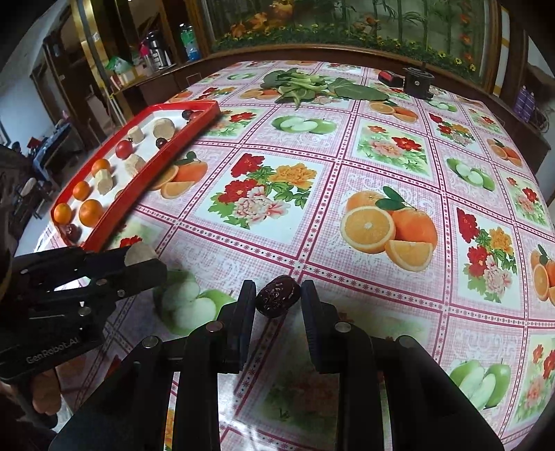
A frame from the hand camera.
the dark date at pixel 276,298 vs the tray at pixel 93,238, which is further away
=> The tray.
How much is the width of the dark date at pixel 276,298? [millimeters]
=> 19 mm.
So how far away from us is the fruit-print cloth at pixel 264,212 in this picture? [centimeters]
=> 18.2 cm.
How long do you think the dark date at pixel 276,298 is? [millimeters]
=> 27 mm.
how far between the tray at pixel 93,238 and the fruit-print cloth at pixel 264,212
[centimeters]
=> 18.5 cm.
